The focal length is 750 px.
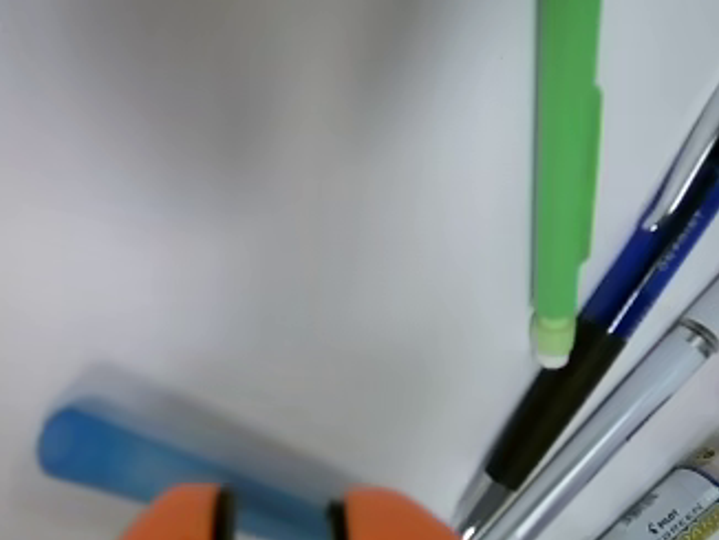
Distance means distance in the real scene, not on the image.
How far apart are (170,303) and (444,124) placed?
4.5 centimetres

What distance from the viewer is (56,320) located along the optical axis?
81mm

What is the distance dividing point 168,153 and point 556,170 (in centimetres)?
6.3

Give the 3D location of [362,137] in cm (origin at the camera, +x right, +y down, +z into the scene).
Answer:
(0.0, -1.7, 9.7)

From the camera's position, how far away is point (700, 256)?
184 millimetres

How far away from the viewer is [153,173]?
8.0 centimetres

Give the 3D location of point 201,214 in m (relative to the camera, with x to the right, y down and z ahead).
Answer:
(-0.018, -0.006, 0.087)

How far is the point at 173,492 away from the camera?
0.100m

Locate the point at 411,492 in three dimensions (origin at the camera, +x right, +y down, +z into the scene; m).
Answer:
(0.011, 0.045, 0.151)

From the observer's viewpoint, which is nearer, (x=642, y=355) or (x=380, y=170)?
(x=380, y=170)

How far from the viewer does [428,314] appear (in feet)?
0.408

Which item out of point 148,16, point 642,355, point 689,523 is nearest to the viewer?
point 148,16

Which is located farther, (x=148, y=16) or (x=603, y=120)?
(x=603, y=120)

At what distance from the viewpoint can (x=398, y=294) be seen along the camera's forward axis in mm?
117

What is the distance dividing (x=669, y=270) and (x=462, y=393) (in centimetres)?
4.8

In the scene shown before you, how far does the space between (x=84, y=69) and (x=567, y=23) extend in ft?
0.206

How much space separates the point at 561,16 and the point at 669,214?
2.51 inches

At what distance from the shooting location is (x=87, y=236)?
79 mm

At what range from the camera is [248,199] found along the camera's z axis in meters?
0.090

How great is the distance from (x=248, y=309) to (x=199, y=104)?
0.096ft

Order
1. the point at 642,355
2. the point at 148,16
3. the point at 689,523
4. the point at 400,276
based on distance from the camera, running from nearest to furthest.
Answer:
the point at 148,16, the point at 400,276, the point at 642,355, the point at 689,523

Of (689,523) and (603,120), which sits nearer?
(603,120)

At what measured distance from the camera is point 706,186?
150 mm
